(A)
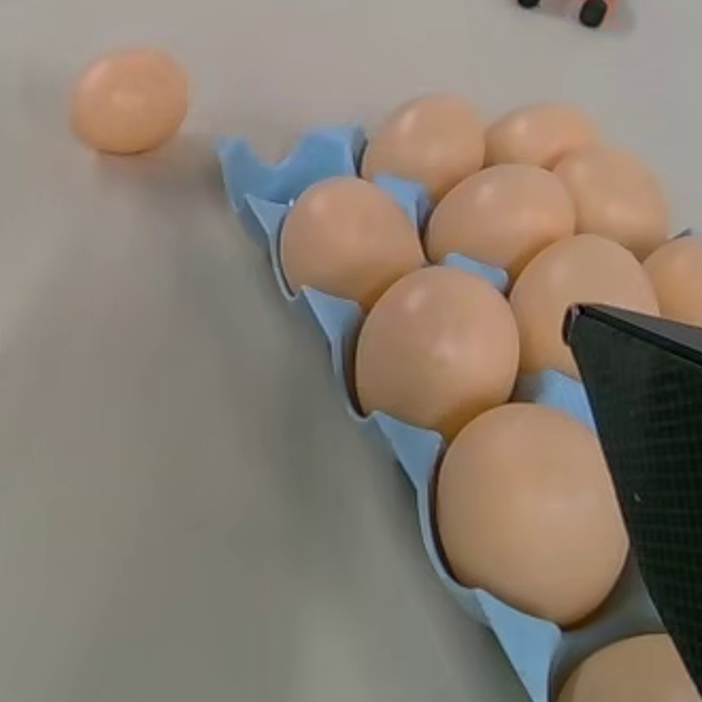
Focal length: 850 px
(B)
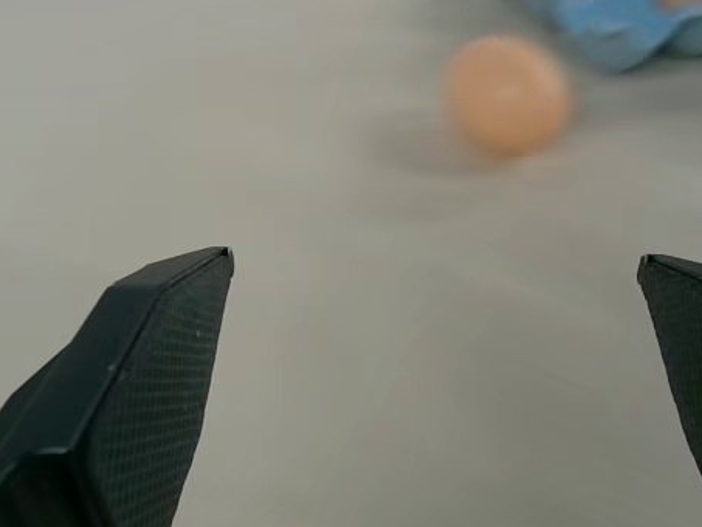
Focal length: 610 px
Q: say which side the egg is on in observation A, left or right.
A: Left
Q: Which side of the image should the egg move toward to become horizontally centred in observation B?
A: Left
